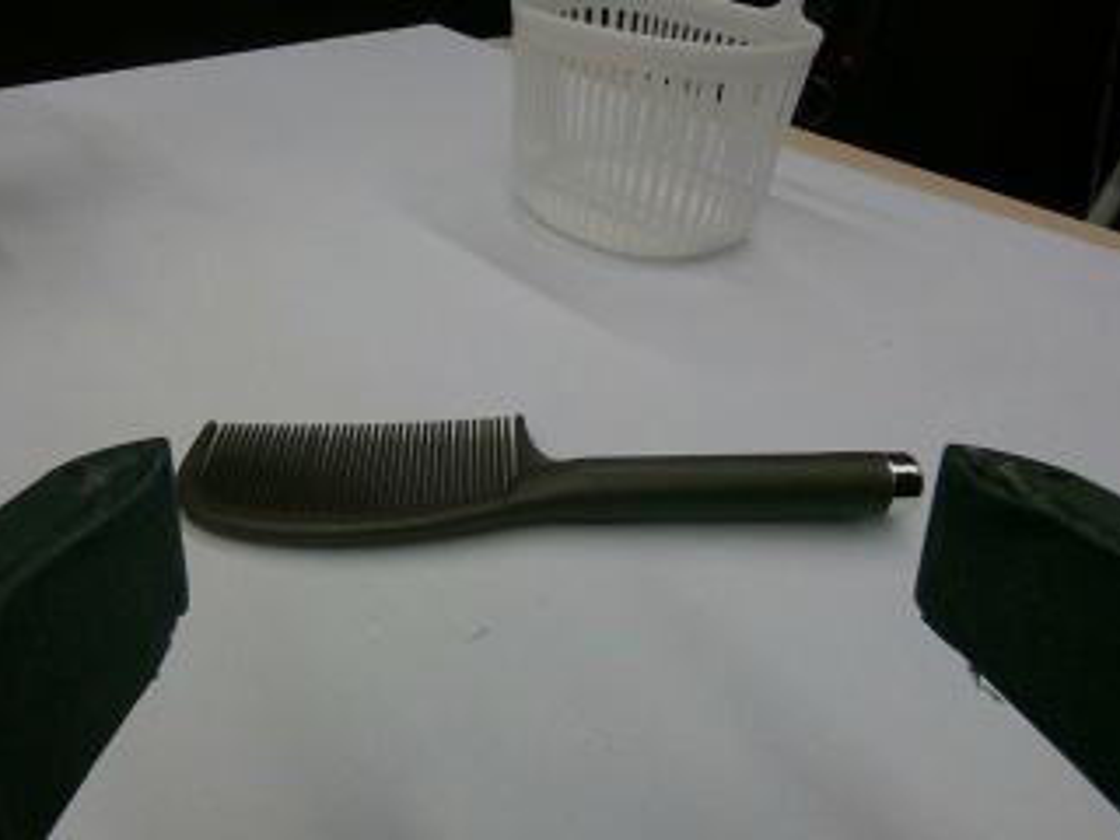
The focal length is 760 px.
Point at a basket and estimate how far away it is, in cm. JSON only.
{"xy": [656, 113], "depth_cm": 30.3}
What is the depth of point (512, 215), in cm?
38.7
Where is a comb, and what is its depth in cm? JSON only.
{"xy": [533, 484], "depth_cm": 22.1}
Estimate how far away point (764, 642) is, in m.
0.20
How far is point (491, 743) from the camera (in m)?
0.17
